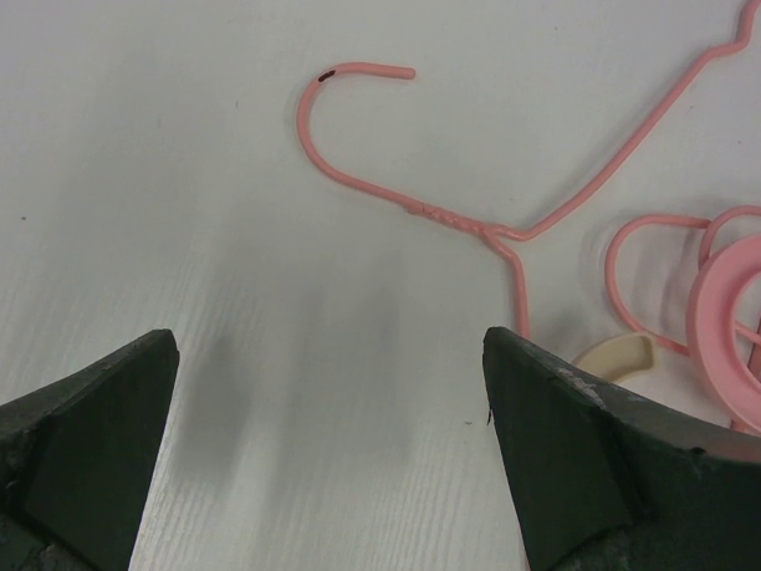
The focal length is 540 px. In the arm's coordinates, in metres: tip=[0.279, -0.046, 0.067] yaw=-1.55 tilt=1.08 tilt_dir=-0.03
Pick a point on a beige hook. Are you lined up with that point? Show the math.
Beige hook: at (621, 353)
Going straight down, the gripper lands at: (315, 350)
Offset right in the image ≈ 0.115 m
Offset up in the image ≈ -0.002 m
Image right, in the arm's axes = (cos(yaw), sin(yaw)) = (cos(-1.55), sin(-1.55)) = (0.021, -1.000)
Image up, in the arm's axes = (-sin(yaw), cos(yaw)) = (1.000, 0.021)
Move = offset right · image right + offset up · image up = 0.115 · (0.021, -1.000) + (-0.002) · (1.000, 0.021) = (0.000, -0.115) m
New position = tip + move = (0.279, -0.046) + (0.000, -0.115) = (0.279, -0.161) m
Length of the move = √(0.000² + (-0.115)²) = 0.115 m
Lined up (within 0.02 m)? 0.115 ≥ 0.02, so no
